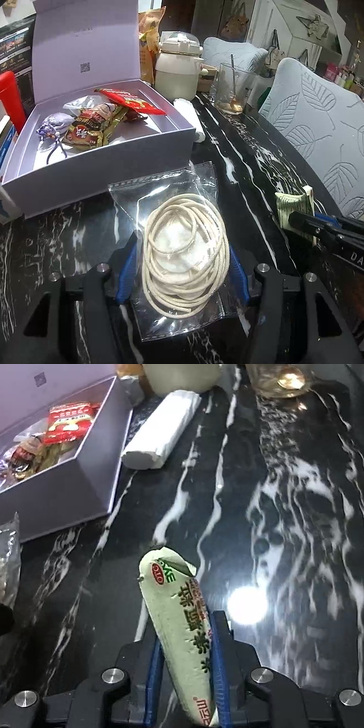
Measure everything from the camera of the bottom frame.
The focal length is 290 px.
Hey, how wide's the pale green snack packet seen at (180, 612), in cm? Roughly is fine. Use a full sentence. A gripper closing on the pale green snack packet seen at (180, 612) needs an opening of about 2 cm.
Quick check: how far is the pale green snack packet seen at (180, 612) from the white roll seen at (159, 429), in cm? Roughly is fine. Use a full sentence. The Euclidean distance from the pale green snack packet seen at (180, 612) to the white roll seen at (159, 429) measures 22 cm.
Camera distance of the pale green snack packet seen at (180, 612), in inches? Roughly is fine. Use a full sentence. The camera is separated from the pale green snack packet seen at (180, 612) by 4 in.
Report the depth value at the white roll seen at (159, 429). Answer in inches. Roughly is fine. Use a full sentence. The z-distance from the camera to the white roll seen at (159, 429) is 10 in.
